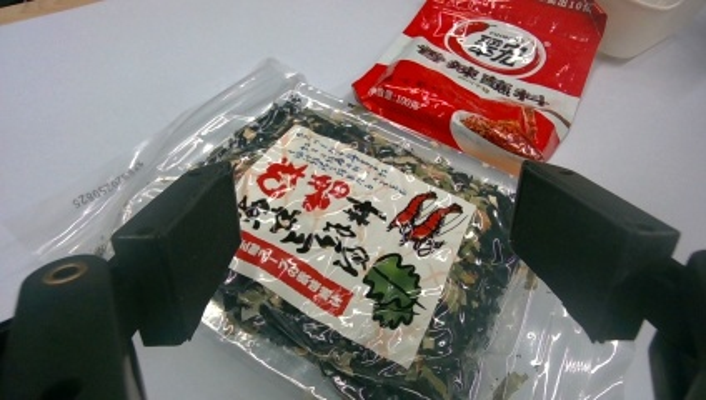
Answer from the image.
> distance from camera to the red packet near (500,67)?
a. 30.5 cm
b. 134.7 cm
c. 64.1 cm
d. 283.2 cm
a. 30.5 cm
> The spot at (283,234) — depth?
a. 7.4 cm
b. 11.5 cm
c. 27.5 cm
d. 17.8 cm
d. 17.8 cm
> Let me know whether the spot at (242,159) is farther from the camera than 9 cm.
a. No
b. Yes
b. Yes
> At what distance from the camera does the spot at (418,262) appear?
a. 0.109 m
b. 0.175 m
b. 0.175 m
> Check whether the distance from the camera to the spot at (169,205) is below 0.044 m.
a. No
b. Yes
a. No
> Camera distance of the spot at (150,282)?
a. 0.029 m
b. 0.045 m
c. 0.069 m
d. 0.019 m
c. 0.069 m
